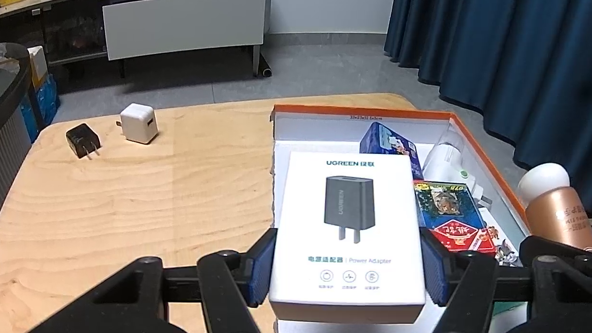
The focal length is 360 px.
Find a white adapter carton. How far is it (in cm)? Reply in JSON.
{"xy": [349, 225], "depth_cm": 14.1}
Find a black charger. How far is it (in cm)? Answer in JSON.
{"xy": [81, 142], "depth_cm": 35.2}
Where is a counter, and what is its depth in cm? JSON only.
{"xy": [109, 211], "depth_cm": 30.4}
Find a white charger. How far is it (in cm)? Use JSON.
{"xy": [139, 125], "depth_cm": 38.2}
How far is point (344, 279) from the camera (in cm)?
12.5
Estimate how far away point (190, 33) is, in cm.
116.2
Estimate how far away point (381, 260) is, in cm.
13.1
